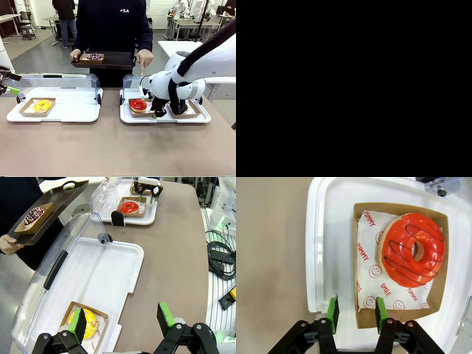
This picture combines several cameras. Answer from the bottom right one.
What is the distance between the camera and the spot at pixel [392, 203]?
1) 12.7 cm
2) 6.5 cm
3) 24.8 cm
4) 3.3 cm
1

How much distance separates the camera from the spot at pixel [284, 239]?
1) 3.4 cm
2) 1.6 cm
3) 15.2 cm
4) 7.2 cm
3

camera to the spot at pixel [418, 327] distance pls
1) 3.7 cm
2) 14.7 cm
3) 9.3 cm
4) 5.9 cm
3

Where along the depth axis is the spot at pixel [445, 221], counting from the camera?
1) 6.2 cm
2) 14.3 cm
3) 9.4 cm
2

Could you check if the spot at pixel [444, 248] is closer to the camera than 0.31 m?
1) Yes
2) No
1

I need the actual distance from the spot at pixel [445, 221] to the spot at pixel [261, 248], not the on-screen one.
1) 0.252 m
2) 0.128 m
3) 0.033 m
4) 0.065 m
1

